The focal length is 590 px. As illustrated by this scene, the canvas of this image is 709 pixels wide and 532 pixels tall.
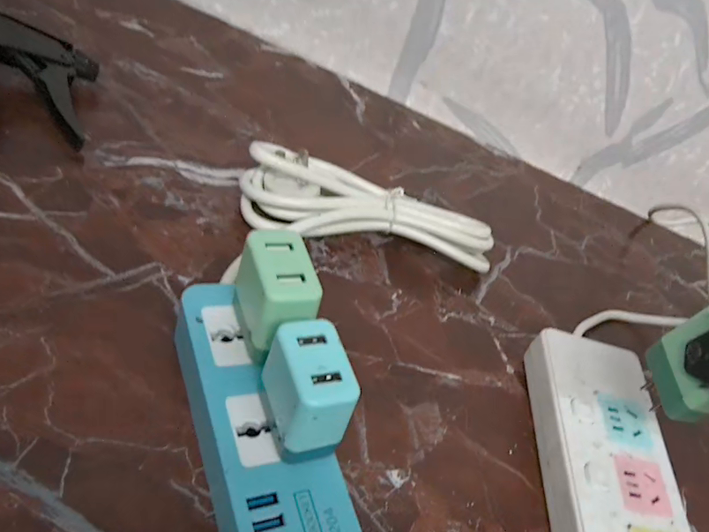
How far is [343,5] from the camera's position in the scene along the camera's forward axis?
1.894ft

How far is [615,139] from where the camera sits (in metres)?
0.593

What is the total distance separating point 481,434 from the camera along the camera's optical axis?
33.7cm

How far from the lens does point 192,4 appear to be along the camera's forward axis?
58.5 centimetres

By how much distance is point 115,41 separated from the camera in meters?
0.491

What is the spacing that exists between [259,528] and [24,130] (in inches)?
10.91

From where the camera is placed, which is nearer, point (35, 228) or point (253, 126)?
point (35, 228)

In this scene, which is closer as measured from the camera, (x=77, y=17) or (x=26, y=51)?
(x=26, y=51)

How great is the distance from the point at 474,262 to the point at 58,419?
26.4cm

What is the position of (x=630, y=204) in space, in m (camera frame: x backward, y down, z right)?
(-0.627, -0.063, 0.305)

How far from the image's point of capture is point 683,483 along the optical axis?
35.8cm

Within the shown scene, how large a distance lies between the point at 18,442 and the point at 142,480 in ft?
0.165

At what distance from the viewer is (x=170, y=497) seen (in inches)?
10.53

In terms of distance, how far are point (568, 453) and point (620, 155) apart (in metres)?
0.391

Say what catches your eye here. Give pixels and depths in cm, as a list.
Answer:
- teal charger (312, 387): 23.4 cm
- green charger (278, 287): 26.4 cm

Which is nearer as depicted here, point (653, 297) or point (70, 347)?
point (70, 347)

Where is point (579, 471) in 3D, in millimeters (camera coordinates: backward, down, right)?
(-300, 105, 124)

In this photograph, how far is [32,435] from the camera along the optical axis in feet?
0.894
